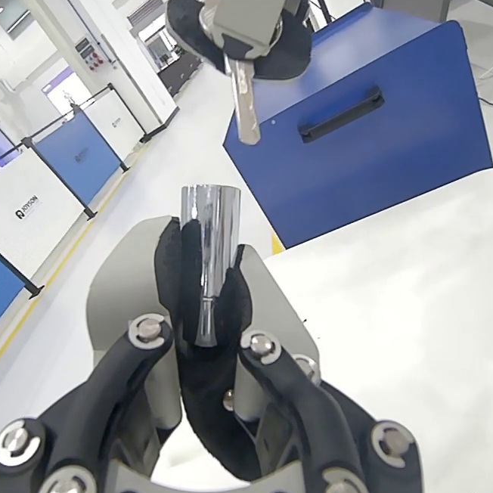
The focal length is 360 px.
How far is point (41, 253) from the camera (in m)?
3.752
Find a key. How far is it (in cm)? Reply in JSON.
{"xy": [243, 102], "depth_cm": 13.5}
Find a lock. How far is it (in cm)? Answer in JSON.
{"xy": [209, 258], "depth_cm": 11.8}
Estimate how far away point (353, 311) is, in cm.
49.5
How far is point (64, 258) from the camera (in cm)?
385.5
